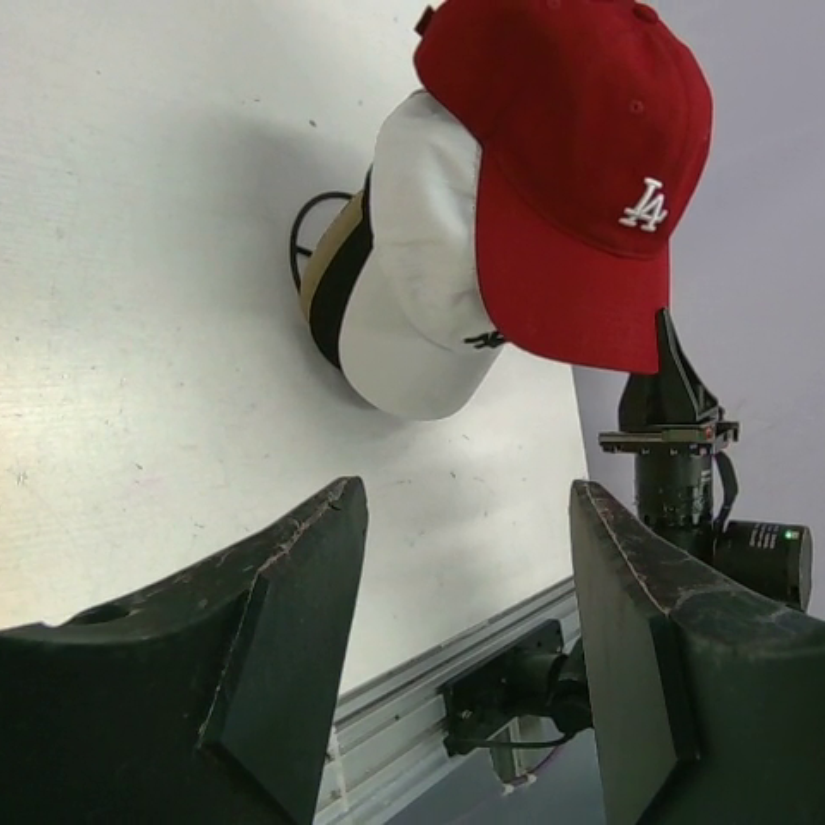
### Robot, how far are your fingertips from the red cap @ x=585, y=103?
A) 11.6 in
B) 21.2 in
A) 11.6 in

